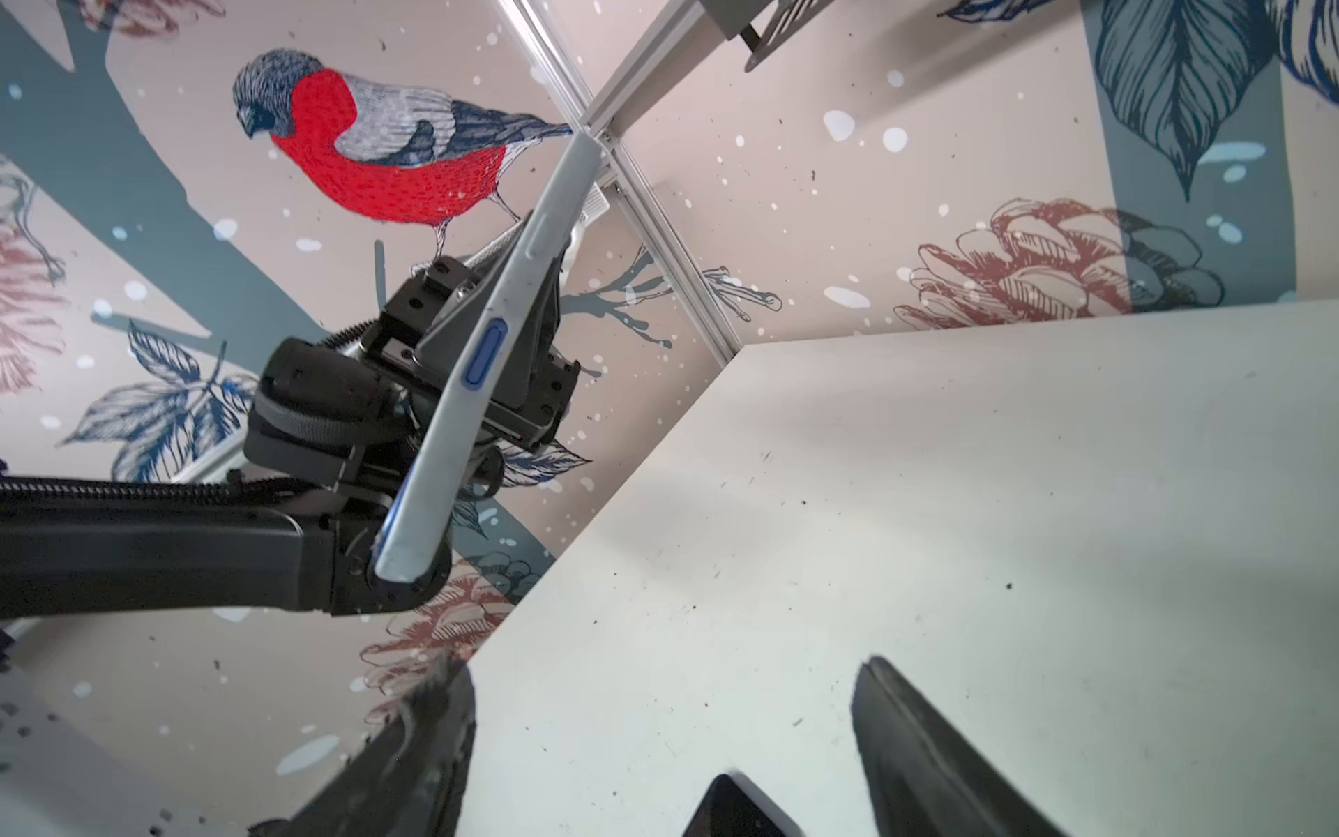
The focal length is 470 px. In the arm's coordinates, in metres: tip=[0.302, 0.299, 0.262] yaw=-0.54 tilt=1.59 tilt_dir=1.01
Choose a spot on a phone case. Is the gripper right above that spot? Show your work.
Phone case: at (499, 326)
Where the gripper would land: below the picture
Error right in the picture ≈ -0.011 m
Error up in the picture ≈ 0.065 m
Picture right, in the arm's axes = (cos(yaw), sin(yaw)) = (cos(-0.54), sin(-0.54)) = (0.858, -0.514)
Picture up, in the arm's axes = (-sin(yaw), cos(yaw)) = (0.514, 0.858)
Move = error right × picture right + error up × picture up = -0.011 × (0.858, -0.514) + 0.065 × (0.514, 0.858) = (0.024, 0.061) m
Goal = tip + move = (0.302, 0.299) + (0.024, 0.061) = (0.326, 0.360) m
Length of the move = √(0.024² + 0.061²) = 0.066 m
Lined up (within 0.02 m)? 0.066 ≥ 0.02, so no
